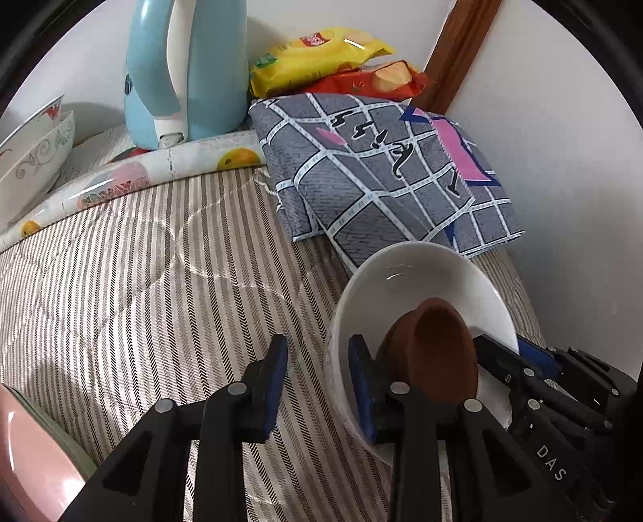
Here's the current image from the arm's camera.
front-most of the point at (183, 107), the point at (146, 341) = point at (146, 341)
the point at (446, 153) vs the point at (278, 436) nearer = point at (278, 436)
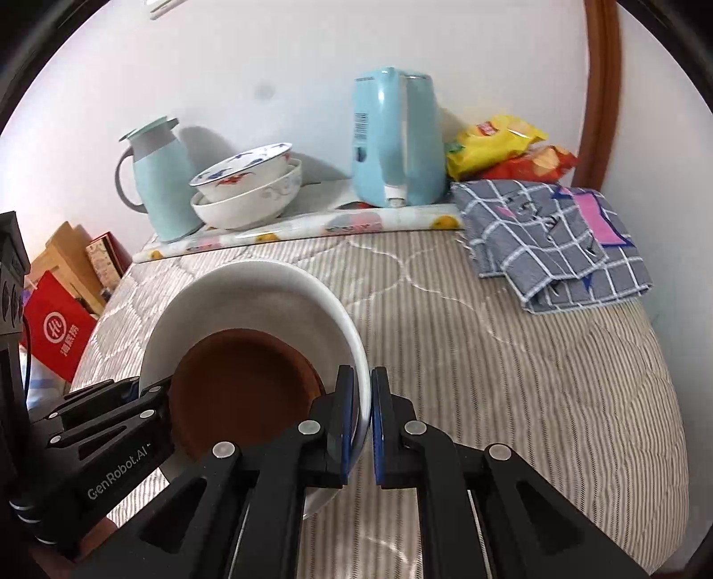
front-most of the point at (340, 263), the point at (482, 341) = point at (482, 341)
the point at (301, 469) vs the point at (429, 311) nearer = point at (301, 469)
